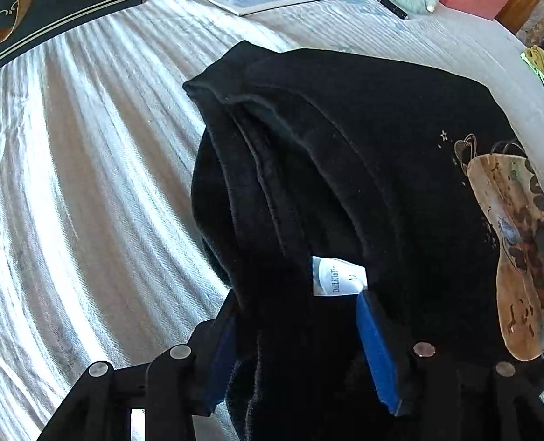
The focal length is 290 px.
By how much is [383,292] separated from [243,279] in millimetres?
59

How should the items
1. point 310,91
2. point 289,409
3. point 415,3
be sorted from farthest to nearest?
point 415,3 → point 310,91 → point 289,409

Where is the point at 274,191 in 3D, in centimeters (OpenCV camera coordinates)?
(0.1, -1.3, 12.6)

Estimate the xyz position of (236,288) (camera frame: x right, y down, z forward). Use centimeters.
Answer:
(-1.4, 2.7, 11.0)

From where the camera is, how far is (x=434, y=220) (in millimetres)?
129

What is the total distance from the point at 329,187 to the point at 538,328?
16.2cm

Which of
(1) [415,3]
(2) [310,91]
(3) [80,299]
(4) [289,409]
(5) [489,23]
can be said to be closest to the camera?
(4) [289,409]

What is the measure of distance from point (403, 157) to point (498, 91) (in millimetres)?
287

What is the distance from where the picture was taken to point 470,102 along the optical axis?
0.172 m

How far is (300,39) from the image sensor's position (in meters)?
0.215

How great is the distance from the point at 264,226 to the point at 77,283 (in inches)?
3.99

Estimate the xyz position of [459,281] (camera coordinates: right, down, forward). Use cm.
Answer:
(9.2, 3.1, 11.9)

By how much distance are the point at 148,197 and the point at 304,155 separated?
0.084 meters

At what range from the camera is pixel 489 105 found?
0.176 m

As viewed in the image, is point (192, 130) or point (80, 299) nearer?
point (80, 299)

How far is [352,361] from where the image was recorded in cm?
10.2

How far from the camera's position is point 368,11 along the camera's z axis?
267mm

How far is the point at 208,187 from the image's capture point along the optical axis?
0.445 feet

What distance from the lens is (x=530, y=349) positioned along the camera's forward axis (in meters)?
0.107

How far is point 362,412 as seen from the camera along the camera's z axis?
0.307 ft

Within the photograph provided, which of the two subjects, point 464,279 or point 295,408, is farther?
point 464,279

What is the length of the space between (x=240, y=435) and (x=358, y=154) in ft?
0.470
